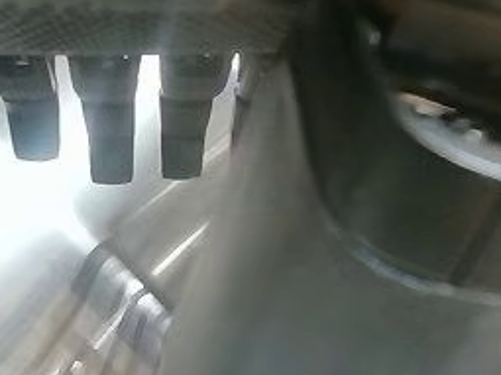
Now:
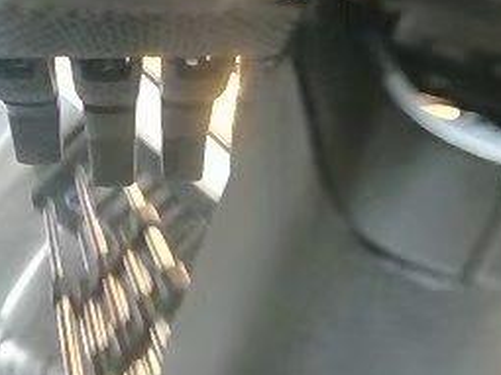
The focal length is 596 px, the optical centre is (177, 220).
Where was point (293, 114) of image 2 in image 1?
on the gripper
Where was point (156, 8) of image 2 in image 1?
on the gripper
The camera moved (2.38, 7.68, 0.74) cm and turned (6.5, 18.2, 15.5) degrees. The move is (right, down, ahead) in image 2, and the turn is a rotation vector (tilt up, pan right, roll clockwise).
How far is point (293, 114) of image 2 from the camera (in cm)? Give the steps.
Same point in image 1: it moves with the camera, so can't triangulate
Estimated depth ≈ 5.9 cm
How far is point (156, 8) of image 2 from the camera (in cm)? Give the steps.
Same point in image 1: it moves with the camera, so can't triangulate
Estimated depth ≈ 6.2 cm
